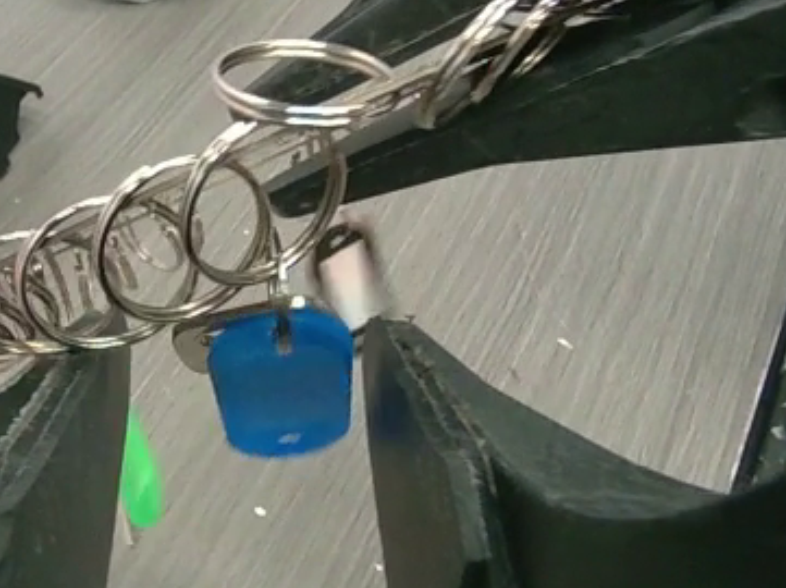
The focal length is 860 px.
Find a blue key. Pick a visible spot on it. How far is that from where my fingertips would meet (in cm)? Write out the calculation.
Where the fingertips would meet: pixel (252, 340), depth ≈ 14.9 cm
Blue key: pixel (277, 356), depth ≈ 12.9 cm
Ahead = object depth - fingertip depth = 12.9 - 14.9 = -2.0 cm
Right of the fingertips ≈ 0.4 cm
Down from the fingertips ≈ 0.0 cm
Straight-line distance = √(ahead² + right² + down²) = √((-2.0)² + 0.4² + 0.0²) = 2.0 cm
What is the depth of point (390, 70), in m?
0.13
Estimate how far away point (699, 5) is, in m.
0.11
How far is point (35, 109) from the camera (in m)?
0.60
